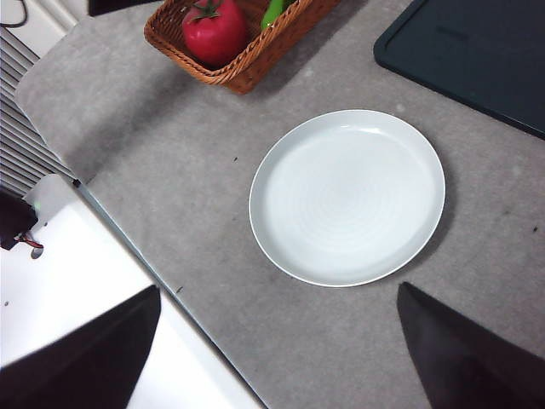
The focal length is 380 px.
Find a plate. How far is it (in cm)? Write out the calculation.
Position in the image: (347, 192)
Endpoints: (248, 207), (444, 189)
Size in pixels = sqrt((444 - 248)^2 + (207 - 189)^2) = 197 px
Physical size ≈ 18.5 cm
Depth = focal length * physical size / size in pixels = 380 * 18.5 / 197 = 35.7 cm
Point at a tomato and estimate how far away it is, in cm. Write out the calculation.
Position in the image: (215, 27)
Endpoints: (183, 33), (248, 33)
Size in pixels = 248 - 183 = 65 px
Physical size ≈ 7.7 cm
Depth = focal length * physical size / size in pixels = 380 * 7.7 / 65 = 45.0 cm
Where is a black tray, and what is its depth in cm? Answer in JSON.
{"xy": [475, 51], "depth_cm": 39.4}
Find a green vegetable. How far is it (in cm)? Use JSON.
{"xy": [269, 14], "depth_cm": 46.5}
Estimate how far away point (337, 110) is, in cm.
42.7
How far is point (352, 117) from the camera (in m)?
0.40
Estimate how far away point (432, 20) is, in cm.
42.8
